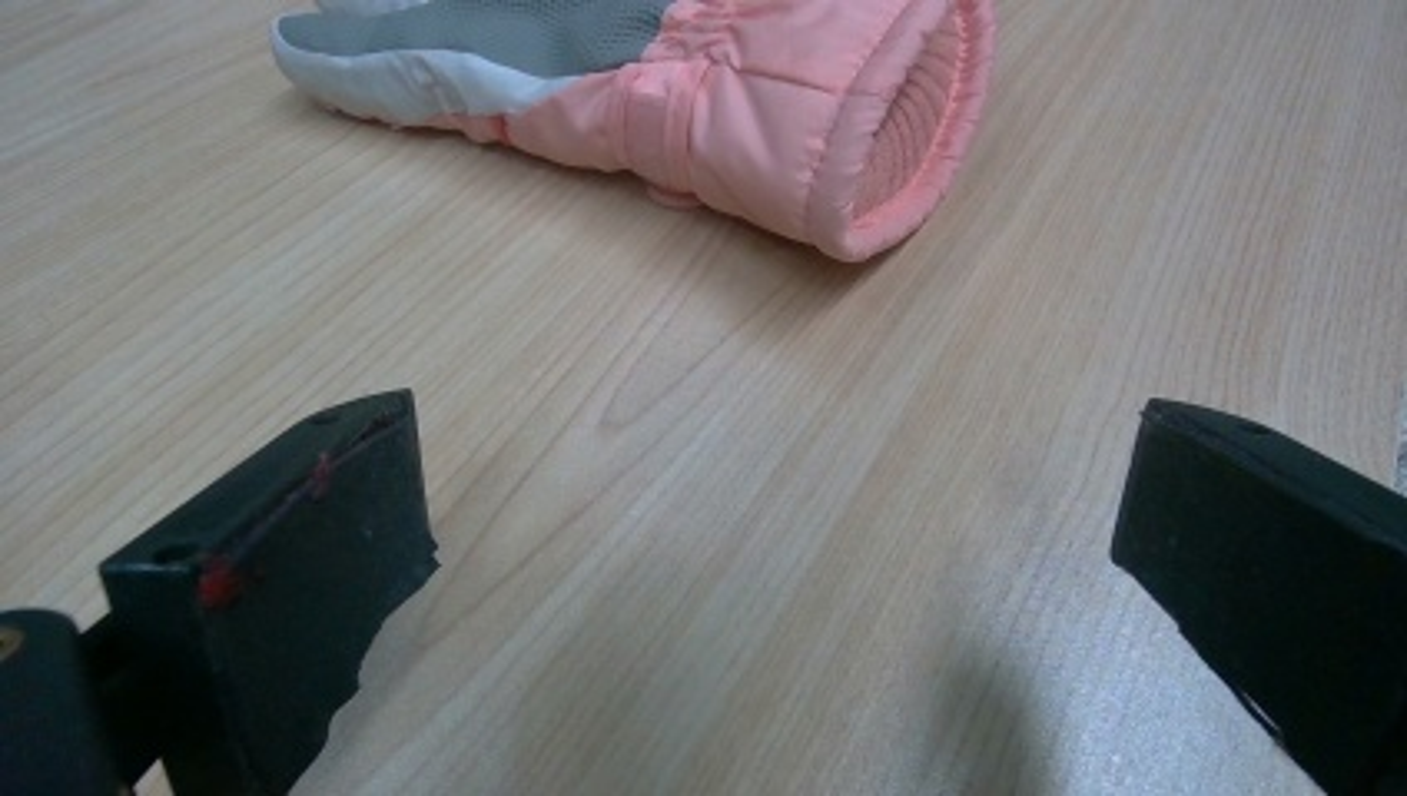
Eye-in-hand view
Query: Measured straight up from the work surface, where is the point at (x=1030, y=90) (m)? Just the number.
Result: 0.000
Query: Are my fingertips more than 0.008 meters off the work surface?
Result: yep
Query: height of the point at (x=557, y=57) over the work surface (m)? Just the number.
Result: 0.027
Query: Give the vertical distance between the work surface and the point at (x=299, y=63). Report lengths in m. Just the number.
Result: 0.017
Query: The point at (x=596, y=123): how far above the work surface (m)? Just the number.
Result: 0.020
